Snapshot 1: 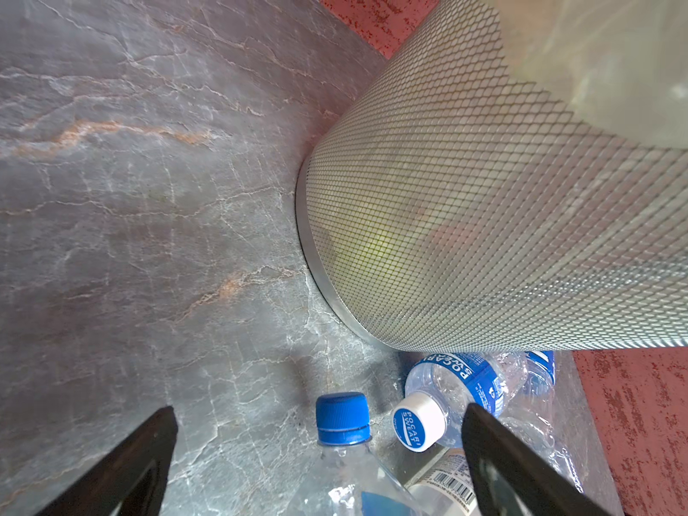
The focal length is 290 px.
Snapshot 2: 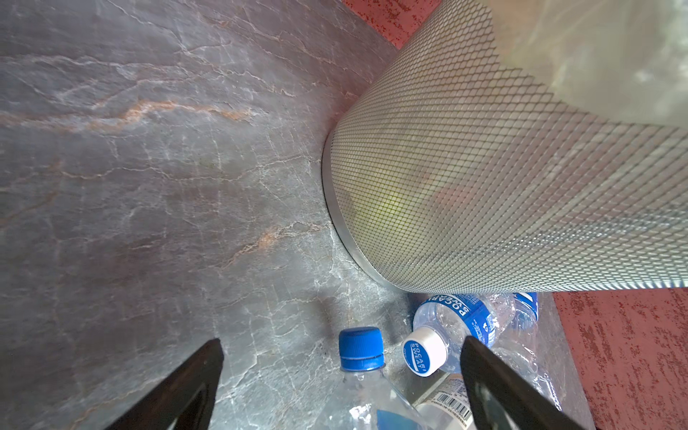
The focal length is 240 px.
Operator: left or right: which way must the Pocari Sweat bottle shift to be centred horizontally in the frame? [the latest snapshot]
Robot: left
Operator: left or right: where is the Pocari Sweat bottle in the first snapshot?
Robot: right
